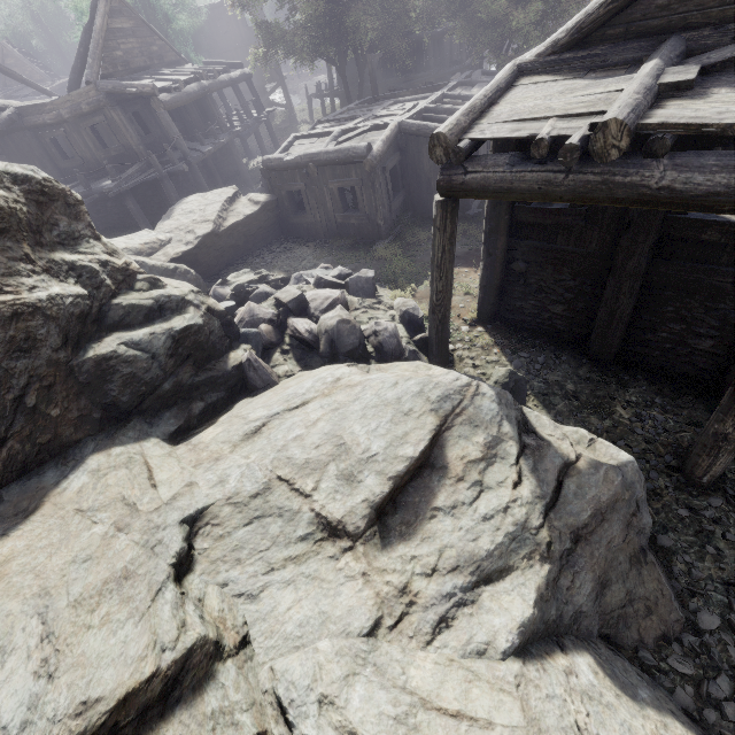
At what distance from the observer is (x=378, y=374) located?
6066 millimetres

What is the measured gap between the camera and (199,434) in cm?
597

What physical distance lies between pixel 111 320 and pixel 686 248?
30.7ft

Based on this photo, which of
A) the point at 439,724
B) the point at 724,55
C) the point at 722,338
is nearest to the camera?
the point at 439,724

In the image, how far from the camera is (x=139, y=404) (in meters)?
6.05

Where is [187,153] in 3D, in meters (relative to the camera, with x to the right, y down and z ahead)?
(-8.10, -9.65, 16.56)

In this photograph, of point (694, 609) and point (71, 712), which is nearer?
point (71, 712)

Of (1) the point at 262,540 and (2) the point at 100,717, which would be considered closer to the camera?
(2) the point at 100,717

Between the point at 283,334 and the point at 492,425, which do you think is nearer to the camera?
the point at 492,425

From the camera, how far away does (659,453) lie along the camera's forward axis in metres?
6.01

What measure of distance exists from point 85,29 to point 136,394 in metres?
21.0

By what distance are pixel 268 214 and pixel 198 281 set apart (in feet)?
14.2

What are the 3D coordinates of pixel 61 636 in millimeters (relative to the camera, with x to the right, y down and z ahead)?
(-2529, 2226, 3037)

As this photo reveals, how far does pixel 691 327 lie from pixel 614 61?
4.39 metres

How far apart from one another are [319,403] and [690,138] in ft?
21.1

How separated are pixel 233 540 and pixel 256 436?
1583mm

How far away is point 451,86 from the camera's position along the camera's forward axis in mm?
15938

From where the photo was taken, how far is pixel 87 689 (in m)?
2.80

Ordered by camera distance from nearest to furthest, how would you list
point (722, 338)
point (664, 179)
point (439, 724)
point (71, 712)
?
point (71, 712)
point (439, 724)
point (664, 179)
point (722, 338)

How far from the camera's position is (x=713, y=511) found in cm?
523

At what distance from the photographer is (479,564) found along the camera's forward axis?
4.12 metres

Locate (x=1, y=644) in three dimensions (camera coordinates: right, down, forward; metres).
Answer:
(-2.89, 2.19, 2.91)

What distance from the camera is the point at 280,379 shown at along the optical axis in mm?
7719
